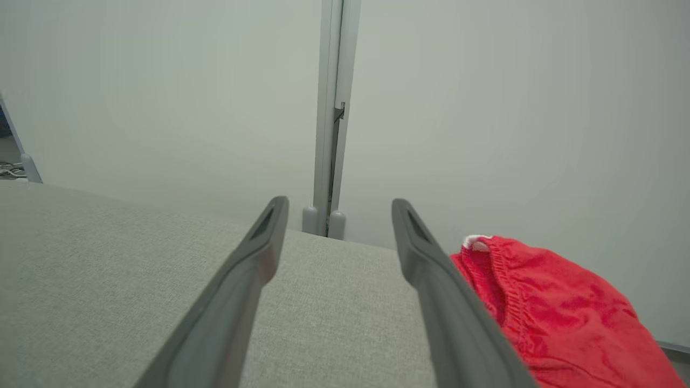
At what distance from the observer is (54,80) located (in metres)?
0.652

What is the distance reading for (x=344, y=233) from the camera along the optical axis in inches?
26.75

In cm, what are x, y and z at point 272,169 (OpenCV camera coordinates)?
(-16.9, -4.6, 63.8)

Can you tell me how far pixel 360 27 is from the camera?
1.564 feet

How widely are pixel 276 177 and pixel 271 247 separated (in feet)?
1.907

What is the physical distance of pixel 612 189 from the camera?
1.658 ft

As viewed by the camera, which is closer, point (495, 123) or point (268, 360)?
point (268, 360)

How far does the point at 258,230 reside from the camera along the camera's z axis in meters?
0.088

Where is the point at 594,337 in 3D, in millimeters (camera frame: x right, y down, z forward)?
(197, 117, 193)

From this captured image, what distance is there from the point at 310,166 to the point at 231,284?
55.6 centimetres

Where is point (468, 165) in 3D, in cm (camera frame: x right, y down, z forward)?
(26.2, -4.9, 54.6)

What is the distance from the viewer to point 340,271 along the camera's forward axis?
309mm

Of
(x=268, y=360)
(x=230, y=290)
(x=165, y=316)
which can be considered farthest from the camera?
(x=165, y=316)

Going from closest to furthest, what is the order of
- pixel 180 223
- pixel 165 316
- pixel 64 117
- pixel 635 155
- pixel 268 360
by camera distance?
1. pixel 268 360
2. pixel 165 316
3. pixel 180 223
4. pixel 635 155
5. pixel 64 117

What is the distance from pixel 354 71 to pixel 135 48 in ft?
1.639

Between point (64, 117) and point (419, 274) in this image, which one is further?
point (64, 117)

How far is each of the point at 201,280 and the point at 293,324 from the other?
0.111 m

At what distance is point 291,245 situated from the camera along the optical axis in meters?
0.353

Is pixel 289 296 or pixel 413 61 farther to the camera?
pixel 413 61

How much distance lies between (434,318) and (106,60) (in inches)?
33.61

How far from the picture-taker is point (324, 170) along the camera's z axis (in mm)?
617

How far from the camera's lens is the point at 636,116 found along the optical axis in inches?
17.51

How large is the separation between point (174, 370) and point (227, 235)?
33.4 centimetres
